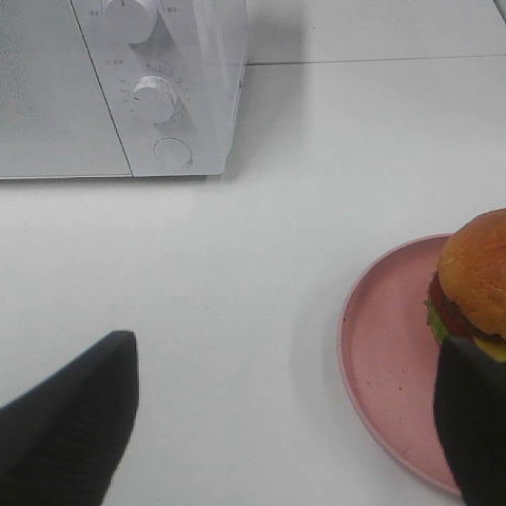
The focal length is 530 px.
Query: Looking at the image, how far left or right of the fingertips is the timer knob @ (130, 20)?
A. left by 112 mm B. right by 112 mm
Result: A
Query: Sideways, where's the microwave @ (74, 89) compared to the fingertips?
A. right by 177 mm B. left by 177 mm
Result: B
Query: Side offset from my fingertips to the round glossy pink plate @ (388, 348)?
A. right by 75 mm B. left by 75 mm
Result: A
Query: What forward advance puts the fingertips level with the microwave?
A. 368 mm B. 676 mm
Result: A
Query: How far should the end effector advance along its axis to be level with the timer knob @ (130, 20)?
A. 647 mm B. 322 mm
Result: B
